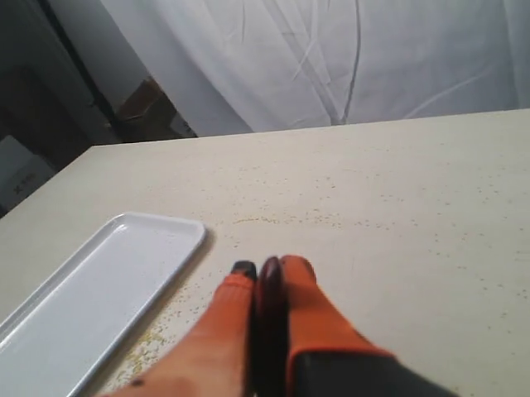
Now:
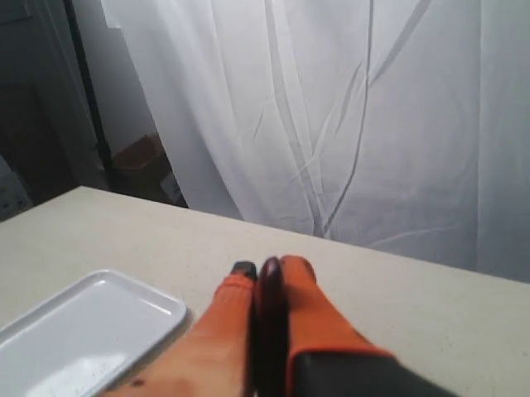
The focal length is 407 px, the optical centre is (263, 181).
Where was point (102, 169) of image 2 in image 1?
[109, 125]
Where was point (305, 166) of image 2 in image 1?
[306, 56]
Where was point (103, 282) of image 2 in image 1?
[122, 226]
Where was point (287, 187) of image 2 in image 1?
[293, 87]
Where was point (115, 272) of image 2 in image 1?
[132, 213]
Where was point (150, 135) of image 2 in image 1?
[147, 78]
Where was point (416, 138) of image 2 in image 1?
out of view
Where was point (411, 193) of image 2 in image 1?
[428, 49]
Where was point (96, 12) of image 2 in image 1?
out of view
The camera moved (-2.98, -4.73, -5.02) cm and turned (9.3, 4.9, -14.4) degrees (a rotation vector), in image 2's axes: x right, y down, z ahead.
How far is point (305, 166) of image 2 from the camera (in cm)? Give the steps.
In image 1: (306, 56)
Lens distortion: small
With the camera's turn undone = (306, 56) rotated by (-9.3, -4.9, 14.4) degrees = (291, 135)
Shift in y = 135 − 166 = -31 px
Pixels from centre = 135 − 181 = -46 px
Depth = (focal length × move down − pixels from centre × move ahead) ÷ shift = (407 × (-4.73) − (-46) × (-5.02)) ÷ (-31) = (-1925.11 − 230.92) ÷ (-31) = -2156.03 ÷ (-31) = 69.5 cm
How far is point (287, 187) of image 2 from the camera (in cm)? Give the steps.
In image 1: (293, 87)
Lens distortion: small
With the camera's turn undone = (293, 87) rotated by (-9.3, -4.9, 14.4) degrees = (272, 160)
Shift in y = 160 − 187 = -27 px
Pixels from centre = 160 − 181 = -21 px
Depth = (focal length × move down − pixels from centre × move ahead) ÷ shift = (407 × (-4.73) − (-21) × (-5.02)) ÷ (-27) = (-1925.11 − 105.42) ÷ (-27) = -2030.53 ÷ (-27) = 75.2 cm
